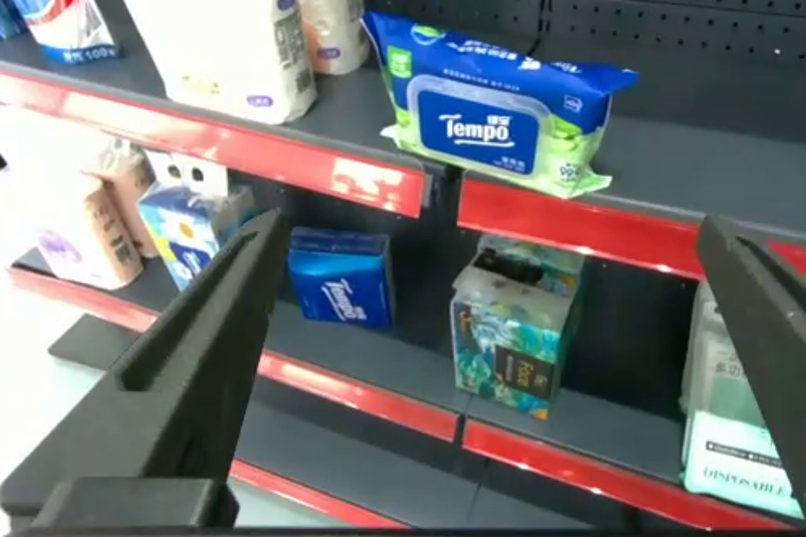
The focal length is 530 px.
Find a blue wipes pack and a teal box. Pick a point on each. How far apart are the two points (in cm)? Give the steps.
Blue wipes pack: pixel (496, 109), depth: about 38.4 cm
Teal box: pixel (509, 335), depth: about 62.2 cm
Gap across the image: about 20.4 cm
Depth gap = 62.2 - 38.4 = 23.8 cm
Distance = sqrt(gap across the image^2 + depth gap^2) = sqrt(20.4^2 + 23.8^2) = 31.3 cm
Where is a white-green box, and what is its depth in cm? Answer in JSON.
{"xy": [742, 424], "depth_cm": 63.3}
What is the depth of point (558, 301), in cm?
60.7
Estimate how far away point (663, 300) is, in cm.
83.9
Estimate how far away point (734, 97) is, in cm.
52.5
